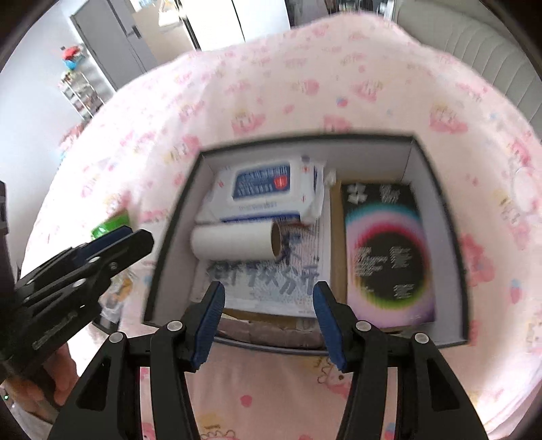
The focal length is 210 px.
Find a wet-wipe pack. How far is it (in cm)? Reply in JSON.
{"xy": [264, 186], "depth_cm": 25.8}
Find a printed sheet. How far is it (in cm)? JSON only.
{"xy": [268, 284], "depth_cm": 23.3}
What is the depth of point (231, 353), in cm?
23.5
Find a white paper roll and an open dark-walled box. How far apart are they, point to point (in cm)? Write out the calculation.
White paper roll: at (234, 242), depth ≈ 23.7 cm
Open dark-walled box: at (438, 191), depth ≈ 16.5 cm
Offset across the image ≈ 22.7 cm
Depth offset = 23.7 - 16.5 = 7.2 cm
Total distance = √(offset across the image² + depth offset²) = √(22.7² + 7.2²) = 23.8 cm
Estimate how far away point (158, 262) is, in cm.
20.7
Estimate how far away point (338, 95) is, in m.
0.39
